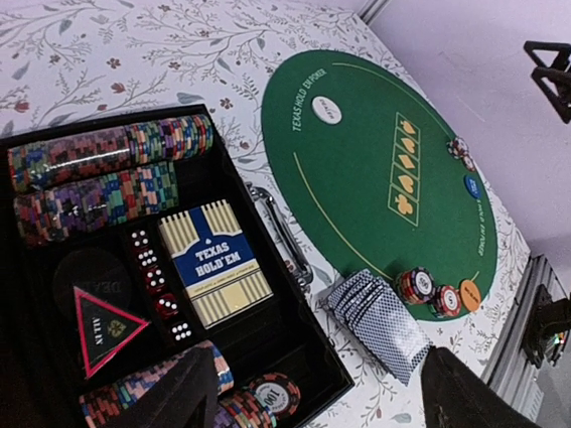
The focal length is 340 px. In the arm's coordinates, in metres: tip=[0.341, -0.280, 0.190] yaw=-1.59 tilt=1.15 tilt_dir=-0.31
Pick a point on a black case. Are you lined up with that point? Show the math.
Black case: pixel (276, 335)
Spot straight below the gripper: (190, 381)
Gap right in the image ~ 0.066 m
Gap up in the image ~ 0.047 m
Image right, in the arm's axes = (cos(yaw), sin(yaw)) = (cos(-1.59), sin(-1.59)) = (-0.019, -1.000)
Image up, in the arm's axes = (-sin(yaw), cos(yaw)) = (1.000, -0.019)
Move = gap right * image right + gap up * image up = 0.066 * (-0.019, -1.000) + 0.047 * (1.000, -0.019) = (0.046, -0.067) m
Goal = tip + move = (0.341, -0.280) + (0.046, -0.067) = (0.387, -0.347) m
Length of the move = sqrt(0.046**2 + (-0.067)**2) = 0.081 m
Lined up (within 0.02 m)? 0.081 >= 0.02, so no
